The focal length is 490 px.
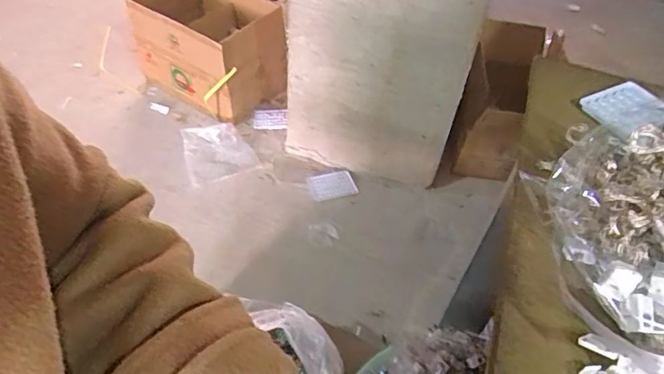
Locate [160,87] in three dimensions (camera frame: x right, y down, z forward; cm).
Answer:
(-53.8, -31.2, 153.6)

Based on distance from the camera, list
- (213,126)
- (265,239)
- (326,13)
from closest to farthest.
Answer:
(326,13)
(265,239)
(213,126)

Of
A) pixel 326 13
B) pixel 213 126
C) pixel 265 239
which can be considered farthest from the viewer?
pixel 213 126

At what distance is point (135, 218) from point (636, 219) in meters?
0.330

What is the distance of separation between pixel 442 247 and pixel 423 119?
329 millimetres

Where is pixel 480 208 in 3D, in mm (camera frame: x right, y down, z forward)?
(407, 59, 1338)

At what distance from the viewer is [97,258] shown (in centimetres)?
27.3

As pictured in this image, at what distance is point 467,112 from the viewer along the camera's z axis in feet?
4.033

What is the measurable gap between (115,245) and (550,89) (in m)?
0.499

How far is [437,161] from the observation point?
129.6 centimetres

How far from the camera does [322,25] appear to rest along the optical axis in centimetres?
110.5

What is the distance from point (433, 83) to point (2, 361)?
41.24 inches

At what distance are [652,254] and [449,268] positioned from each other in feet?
2.712

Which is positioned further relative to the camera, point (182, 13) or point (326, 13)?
point (182, 13)

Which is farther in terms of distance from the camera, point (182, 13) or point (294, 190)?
point (182, 13)

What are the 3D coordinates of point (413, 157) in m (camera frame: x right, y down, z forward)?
(0.217, -0.078, 1.304)

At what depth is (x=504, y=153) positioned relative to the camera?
4.205 ft

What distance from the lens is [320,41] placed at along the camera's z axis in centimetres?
113.2

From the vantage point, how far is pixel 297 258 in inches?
48.54

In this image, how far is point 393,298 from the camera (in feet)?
3.728

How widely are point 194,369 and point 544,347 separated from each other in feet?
0.854

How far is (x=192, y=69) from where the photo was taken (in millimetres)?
1400

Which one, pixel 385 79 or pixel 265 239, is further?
pixel 265 239
